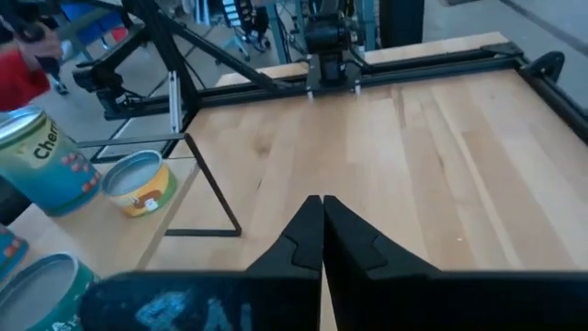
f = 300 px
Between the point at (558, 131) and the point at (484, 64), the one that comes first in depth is the point at (558, 131).
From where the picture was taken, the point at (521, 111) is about 50.0 cm away.
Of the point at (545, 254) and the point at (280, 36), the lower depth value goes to the point at (545, 254).
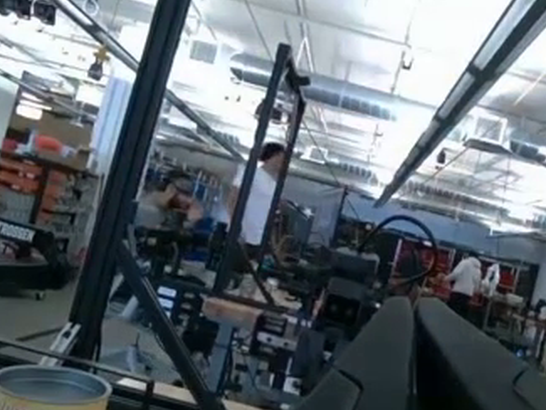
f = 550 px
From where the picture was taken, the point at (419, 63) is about 422.4 cm away.
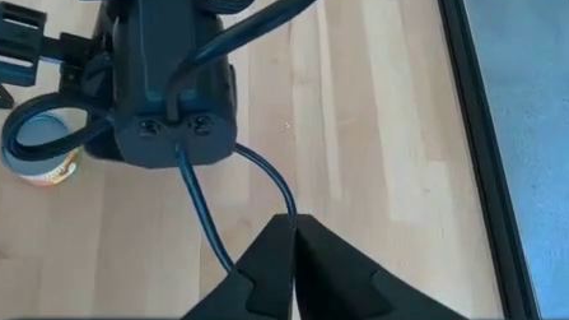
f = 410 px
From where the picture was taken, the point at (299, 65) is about 47.7 cm away.
